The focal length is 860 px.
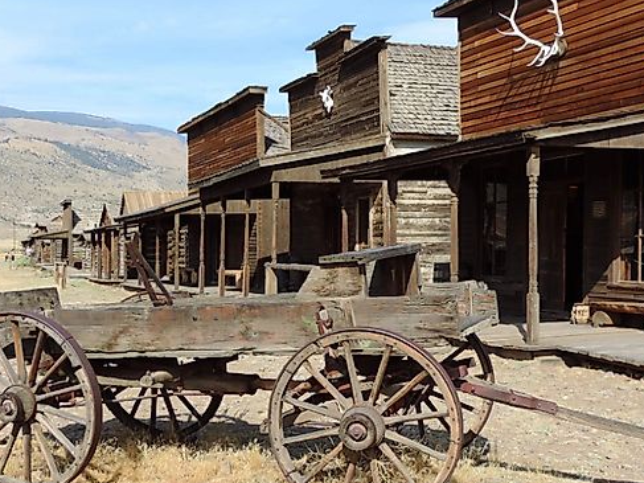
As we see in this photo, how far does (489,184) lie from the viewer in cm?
1502

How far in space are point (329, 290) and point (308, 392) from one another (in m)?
0.63

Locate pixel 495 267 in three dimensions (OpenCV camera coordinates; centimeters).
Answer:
(304, 46, 1497)

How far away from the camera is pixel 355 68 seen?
18.0 metres

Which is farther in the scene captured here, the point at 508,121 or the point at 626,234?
the point at 508,121

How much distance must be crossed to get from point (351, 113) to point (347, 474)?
561 inches

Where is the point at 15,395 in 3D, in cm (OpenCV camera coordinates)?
(-182, 91, 509)

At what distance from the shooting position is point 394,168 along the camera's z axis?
13.3 metres

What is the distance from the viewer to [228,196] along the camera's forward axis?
20036mm

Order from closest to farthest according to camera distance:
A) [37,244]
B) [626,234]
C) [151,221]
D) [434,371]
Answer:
1. [434,371]
2. [626,234]
3. [151,221]
4. [37,244]

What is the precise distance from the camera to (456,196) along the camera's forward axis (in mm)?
12382

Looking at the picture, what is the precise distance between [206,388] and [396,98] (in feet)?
40.9

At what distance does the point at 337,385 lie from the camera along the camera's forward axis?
16.8 ft

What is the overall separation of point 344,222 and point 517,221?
14.4 feet

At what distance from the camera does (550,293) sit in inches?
546

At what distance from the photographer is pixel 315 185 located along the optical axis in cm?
1956

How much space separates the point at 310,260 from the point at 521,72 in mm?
8011

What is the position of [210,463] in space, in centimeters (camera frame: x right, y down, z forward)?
(-74, 148, 569)

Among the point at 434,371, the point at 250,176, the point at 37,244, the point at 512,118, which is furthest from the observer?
the point at 37,244

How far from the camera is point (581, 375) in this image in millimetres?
9493

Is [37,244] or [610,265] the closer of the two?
[610,265]

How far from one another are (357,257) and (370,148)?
38.8ft

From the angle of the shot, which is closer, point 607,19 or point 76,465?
point 76,465
